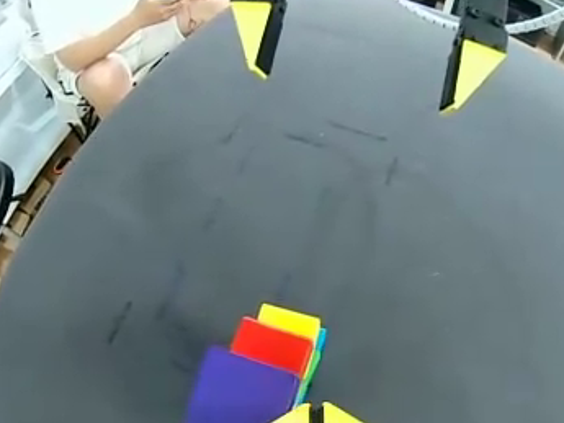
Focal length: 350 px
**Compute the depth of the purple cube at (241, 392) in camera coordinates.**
0.119 meters, roughly.

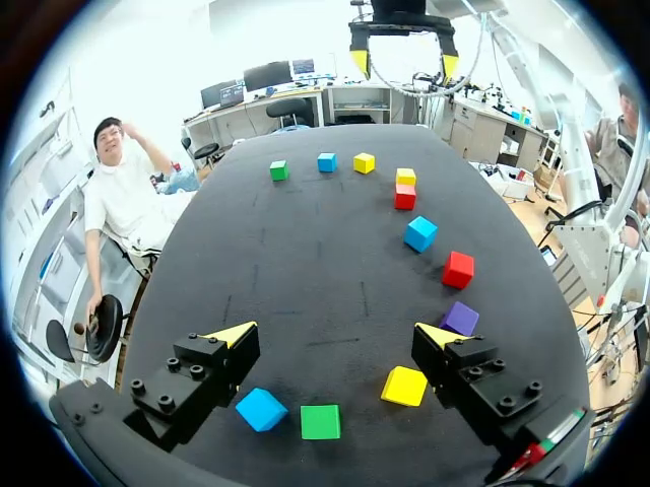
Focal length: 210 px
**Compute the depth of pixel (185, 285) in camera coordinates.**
0.253 meters, roughly.

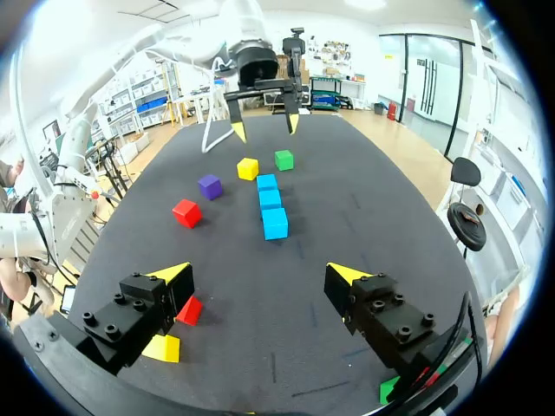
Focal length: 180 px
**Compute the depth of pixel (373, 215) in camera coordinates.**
0.262 meters, roughly.

